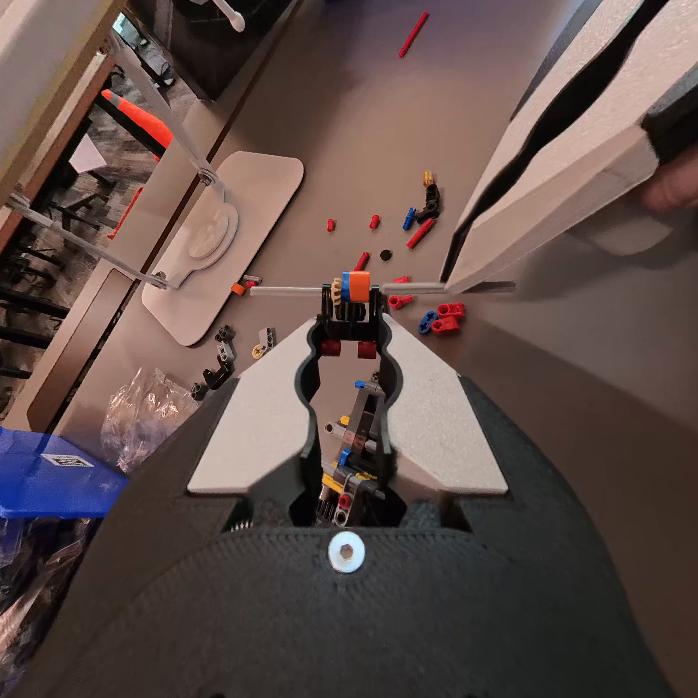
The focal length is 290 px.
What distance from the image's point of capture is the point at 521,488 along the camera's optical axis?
0.062 metres

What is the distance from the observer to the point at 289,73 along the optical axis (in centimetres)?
37.5

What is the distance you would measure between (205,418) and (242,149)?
41.3 cm

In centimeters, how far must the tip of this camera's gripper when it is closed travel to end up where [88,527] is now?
24.2

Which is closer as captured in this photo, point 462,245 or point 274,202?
point 462,245

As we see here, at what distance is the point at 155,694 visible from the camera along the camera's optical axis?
36mm

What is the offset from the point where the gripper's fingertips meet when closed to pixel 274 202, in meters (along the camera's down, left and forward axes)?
(-0.134, 0.077, 0.148)

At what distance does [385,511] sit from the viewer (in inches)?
5.67

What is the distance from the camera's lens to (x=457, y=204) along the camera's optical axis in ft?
0.663

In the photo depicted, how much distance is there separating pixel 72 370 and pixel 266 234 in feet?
1.178

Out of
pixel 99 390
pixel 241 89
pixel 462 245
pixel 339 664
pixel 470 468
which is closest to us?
pixel 339 664

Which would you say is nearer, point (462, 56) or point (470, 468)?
point (470, 468)

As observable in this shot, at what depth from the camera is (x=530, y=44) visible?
0.698ft

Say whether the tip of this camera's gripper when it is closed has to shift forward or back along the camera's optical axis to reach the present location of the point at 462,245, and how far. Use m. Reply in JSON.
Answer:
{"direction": "back", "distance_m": 0.043}

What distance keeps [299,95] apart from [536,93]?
1.126ft

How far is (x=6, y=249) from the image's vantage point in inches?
47.61

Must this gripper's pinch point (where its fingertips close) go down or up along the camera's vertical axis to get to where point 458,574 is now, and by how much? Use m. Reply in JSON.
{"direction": "down", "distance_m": 0.051}

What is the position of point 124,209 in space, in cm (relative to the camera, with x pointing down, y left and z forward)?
(-133.1, 214.9, 280.3)

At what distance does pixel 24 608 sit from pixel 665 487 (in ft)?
1.177

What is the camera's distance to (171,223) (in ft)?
1.345

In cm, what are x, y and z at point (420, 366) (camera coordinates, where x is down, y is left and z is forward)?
(0.6, -2.4, 9.9)

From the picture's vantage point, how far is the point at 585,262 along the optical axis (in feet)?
0.508

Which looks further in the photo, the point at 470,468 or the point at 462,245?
the point at 462,245

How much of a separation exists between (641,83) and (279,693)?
13.9cm

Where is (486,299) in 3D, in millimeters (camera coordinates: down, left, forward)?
(-29, -81, 173)

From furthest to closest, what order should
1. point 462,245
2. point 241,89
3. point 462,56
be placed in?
point 241,89
point 462,56
point 462,245

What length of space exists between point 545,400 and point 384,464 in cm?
11.4
